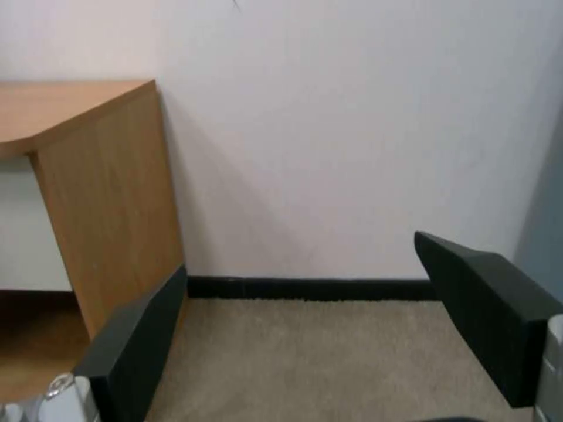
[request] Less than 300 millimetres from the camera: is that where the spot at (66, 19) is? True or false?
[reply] false
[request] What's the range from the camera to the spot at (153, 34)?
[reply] around 559 millimetres
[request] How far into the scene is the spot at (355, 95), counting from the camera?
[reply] around 581 millimetres
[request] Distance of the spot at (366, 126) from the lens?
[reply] around 602 millimetres
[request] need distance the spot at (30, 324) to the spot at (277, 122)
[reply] around 632 millimetres
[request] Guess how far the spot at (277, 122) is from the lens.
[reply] around 608 millimetres
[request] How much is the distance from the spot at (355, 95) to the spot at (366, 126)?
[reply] around 55 millimetres
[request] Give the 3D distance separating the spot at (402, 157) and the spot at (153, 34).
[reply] around 548 millimetres
